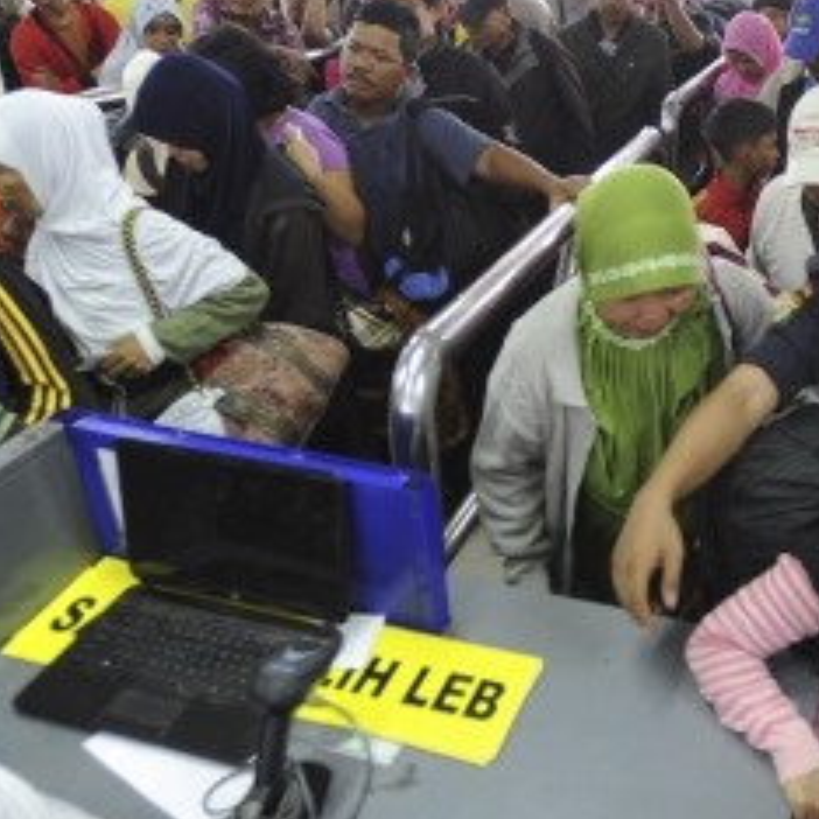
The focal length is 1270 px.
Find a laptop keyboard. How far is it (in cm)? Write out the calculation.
Pixel: (176, 649)
Opposite edges: (82, 638), (285, 642)
Size in the image = √((285 − 82)² + (642 − 638)²) = 203 px
Real size ≈ 27.1 cm
Distance from the camera = focal length × real size ÷ size in the image = 1270 × 27.1 ÷ 203 = 169.5 cm
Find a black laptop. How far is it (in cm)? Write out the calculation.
Pixel: (204, 600)
Opposite edges: (106, 729), (299, 470)
Size in the image = √((299 − 106)² + (729 − 470)²) = 323 px
Real size ≈ 43.4 cm
Distance from the camera = focal length × real size ÷ size in the image = 1270 × 43.4 ÷ 323 = 170.6 cm
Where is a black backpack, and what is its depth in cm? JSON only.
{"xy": [810, 498], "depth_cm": 162.0}
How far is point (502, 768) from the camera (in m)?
1.544
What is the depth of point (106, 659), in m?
1.672
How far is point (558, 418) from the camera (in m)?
2.049
